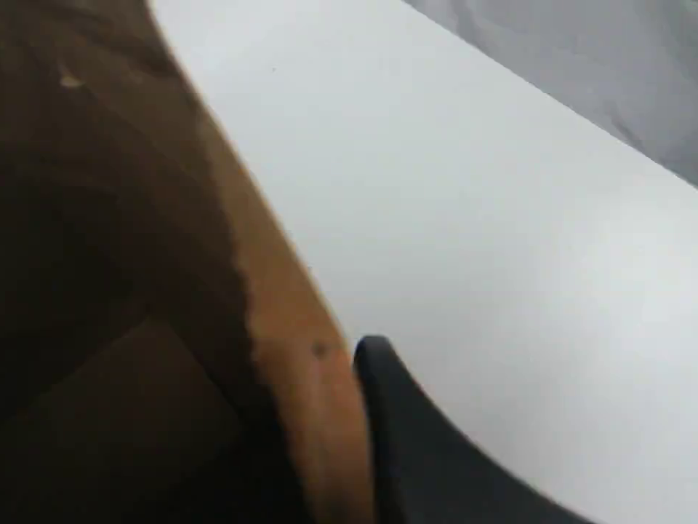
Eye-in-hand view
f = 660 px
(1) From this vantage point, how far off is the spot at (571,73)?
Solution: I'd estimate 117 cm.
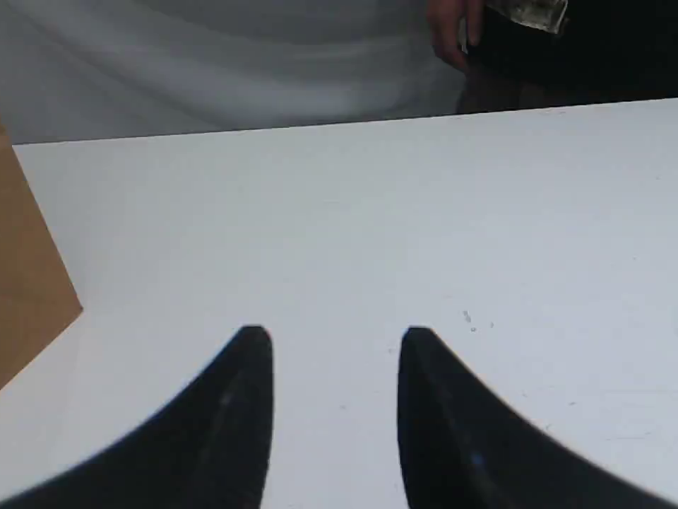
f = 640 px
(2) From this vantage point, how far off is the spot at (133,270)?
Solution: I'd estimate 51 cm.
